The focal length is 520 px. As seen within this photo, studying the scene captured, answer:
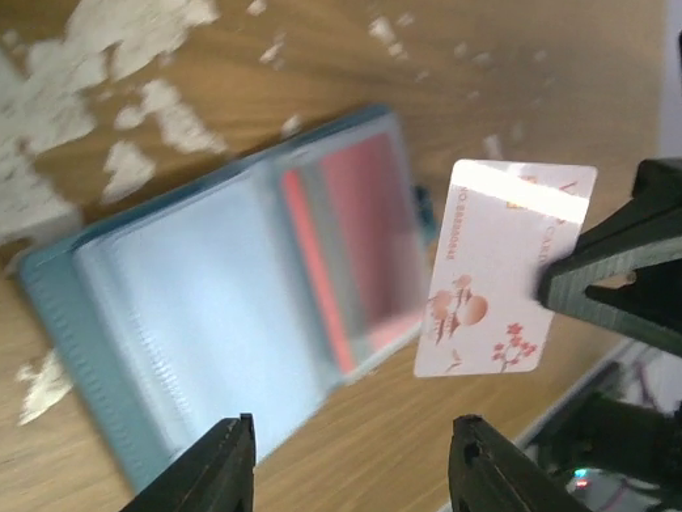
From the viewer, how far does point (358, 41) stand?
21.5cm

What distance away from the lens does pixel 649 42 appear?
1.773 ft

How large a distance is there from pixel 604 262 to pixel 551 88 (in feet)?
0.746

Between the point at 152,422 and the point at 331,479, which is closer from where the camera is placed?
the point at 152,422

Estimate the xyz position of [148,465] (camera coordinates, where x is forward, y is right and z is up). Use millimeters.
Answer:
(155, -58, -64)

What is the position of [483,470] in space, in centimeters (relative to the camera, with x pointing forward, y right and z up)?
(7.6, 2.1, -3.2)

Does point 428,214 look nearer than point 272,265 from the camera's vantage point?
No

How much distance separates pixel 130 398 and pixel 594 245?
166 millimetres

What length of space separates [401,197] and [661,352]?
0.644 m

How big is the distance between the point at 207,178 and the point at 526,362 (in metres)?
0.140

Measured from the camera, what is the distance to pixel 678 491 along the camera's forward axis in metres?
0.380

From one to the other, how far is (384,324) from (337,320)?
0.028 m

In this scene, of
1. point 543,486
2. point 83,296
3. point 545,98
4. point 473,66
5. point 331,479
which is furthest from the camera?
point 545,98

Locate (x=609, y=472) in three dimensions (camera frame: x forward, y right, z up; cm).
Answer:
(43.1, 23.0, -18.5)

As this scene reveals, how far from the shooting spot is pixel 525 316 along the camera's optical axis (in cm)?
19.4

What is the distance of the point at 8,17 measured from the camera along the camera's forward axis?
12.6 cm

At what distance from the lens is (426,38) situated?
24.9 centimetres

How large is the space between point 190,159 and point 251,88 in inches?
1.39

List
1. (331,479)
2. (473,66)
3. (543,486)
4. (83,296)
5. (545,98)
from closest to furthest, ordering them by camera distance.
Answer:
(543,486), (83,296), (331,479), (473,66), (545,98)

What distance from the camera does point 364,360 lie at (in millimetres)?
216

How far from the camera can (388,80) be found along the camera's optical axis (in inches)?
9.11

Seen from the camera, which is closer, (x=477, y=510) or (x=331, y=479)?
(x=477, y=510)

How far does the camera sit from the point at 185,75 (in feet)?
0.526
